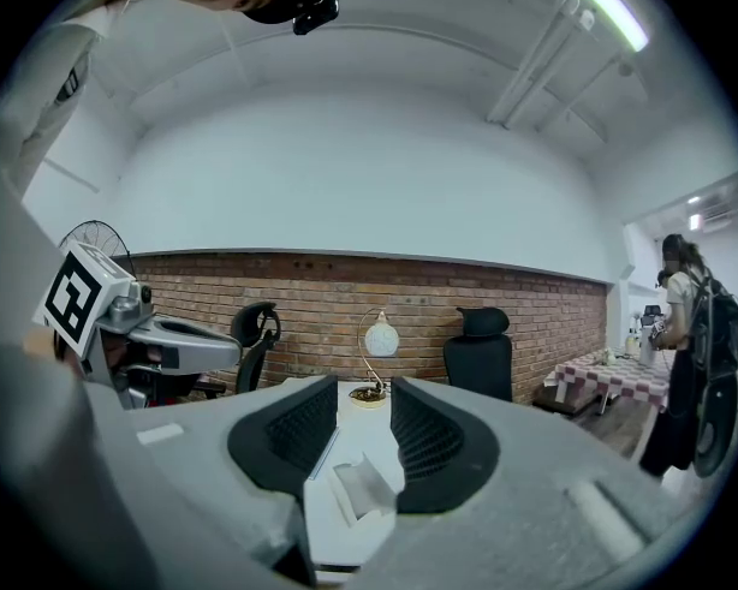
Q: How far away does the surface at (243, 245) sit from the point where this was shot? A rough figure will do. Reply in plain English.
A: The depth of the surface at (243, 245) is 82 cm.
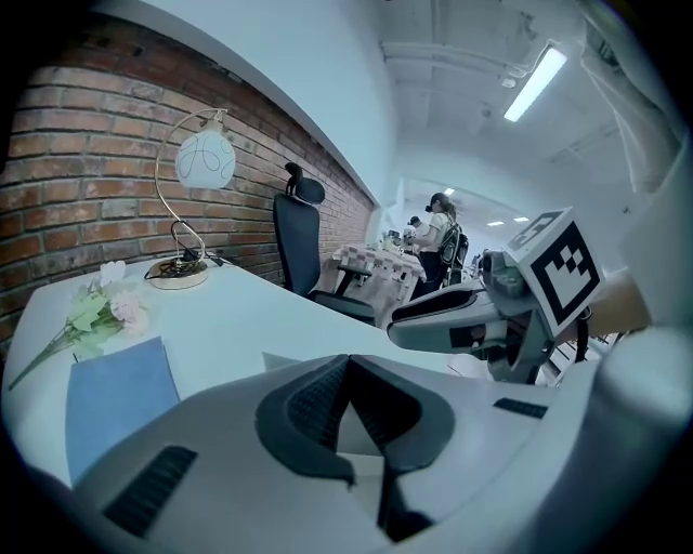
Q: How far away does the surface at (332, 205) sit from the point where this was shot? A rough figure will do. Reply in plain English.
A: The depth of the surface at (332, 205) is 140 cm.
